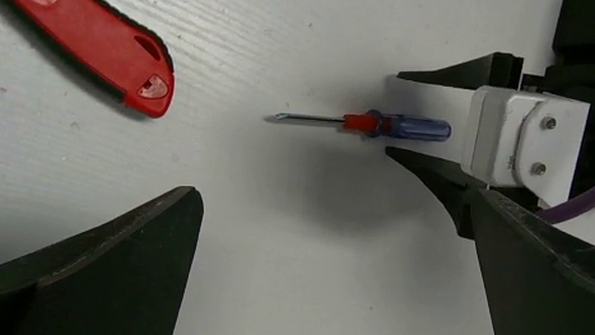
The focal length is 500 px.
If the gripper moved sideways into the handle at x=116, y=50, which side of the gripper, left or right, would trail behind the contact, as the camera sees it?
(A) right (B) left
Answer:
A
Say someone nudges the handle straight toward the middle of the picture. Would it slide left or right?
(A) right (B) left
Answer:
A
